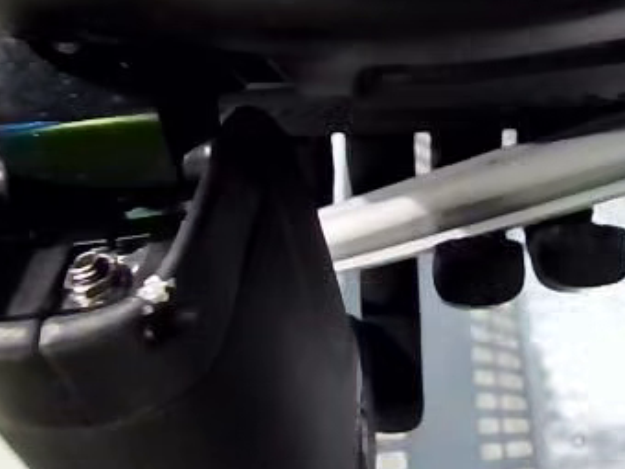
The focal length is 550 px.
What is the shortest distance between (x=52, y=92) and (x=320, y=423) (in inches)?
1.87

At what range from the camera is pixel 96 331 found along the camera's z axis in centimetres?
4.8

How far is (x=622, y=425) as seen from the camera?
0.29 meters

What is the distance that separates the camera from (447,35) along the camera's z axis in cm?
5.3

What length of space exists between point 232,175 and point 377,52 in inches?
0.76

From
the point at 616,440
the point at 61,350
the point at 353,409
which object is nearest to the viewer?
the point at 61,350

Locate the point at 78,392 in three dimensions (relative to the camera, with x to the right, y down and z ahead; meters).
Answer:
(-0.020, 0.014, 0.051)

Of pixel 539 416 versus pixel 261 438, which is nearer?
pixel 261 438

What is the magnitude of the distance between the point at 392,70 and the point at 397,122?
0.02 m

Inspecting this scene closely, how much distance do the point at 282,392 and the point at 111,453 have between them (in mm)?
17

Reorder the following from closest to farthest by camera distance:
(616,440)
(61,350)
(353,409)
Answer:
(61,350) < (353,409) < (616,440)

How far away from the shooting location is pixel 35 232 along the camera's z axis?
0.203 ft

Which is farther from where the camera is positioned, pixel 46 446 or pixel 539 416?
pixel 539 416

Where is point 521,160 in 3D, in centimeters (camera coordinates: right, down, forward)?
(3.7, -1.3, 9.4)

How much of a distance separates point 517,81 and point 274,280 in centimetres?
3.7

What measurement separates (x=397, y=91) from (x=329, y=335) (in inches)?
1.26

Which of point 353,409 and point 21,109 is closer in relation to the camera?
point 21,109

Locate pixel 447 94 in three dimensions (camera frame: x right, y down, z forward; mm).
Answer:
(17, -18, 68)

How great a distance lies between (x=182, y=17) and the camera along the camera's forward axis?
52mm

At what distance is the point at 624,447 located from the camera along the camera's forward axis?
285 mm

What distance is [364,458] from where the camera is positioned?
9.0 centimetres

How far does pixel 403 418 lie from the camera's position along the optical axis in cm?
12.5

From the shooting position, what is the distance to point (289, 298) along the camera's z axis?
0.06m
